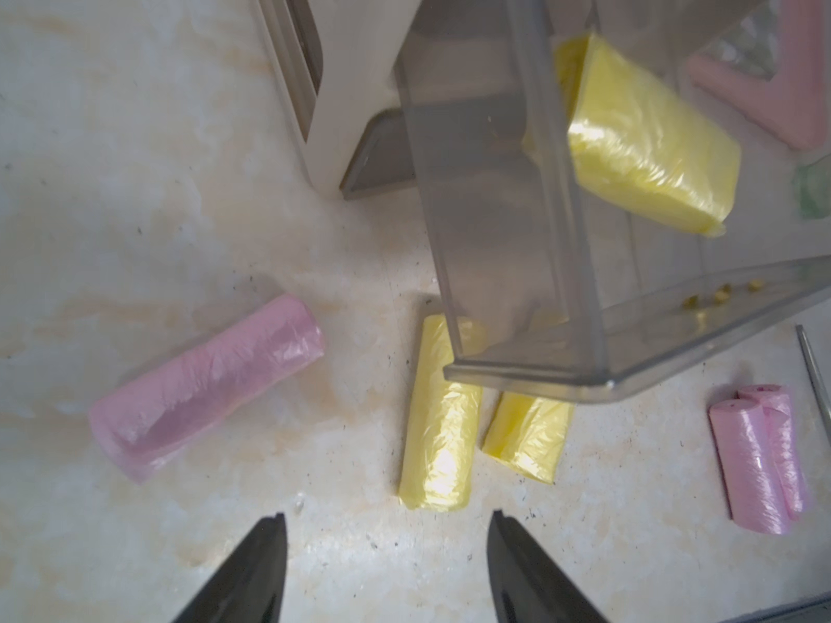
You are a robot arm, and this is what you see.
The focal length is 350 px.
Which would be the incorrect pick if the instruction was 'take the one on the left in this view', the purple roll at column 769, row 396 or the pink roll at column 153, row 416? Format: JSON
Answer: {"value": "the purple roll"}
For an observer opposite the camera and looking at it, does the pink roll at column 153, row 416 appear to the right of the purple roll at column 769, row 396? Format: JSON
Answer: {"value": "yes"}
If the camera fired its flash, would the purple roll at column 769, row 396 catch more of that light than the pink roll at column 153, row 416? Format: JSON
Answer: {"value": "no"}
